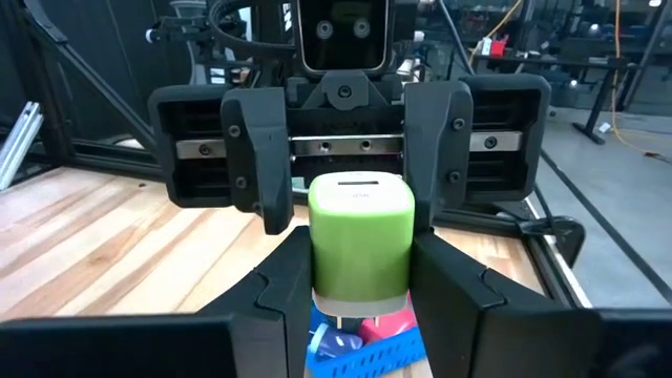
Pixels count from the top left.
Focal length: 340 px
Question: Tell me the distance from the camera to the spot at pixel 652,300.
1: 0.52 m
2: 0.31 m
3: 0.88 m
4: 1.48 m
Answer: 4

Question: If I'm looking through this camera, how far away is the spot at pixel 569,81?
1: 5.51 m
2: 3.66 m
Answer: 2

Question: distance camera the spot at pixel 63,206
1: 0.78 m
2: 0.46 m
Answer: 2

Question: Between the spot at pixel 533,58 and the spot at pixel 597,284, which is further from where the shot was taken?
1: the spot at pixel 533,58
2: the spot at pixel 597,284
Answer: 1

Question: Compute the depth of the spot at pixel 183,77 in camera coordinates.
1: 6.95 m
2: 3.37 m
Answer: 2

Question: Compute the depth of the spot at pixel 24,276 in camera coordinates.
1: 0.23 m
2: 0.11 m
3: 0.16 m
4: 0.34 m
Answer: 4

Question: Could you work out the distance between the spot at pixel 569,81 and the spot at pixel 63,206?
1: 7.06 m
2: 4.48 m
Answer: 2

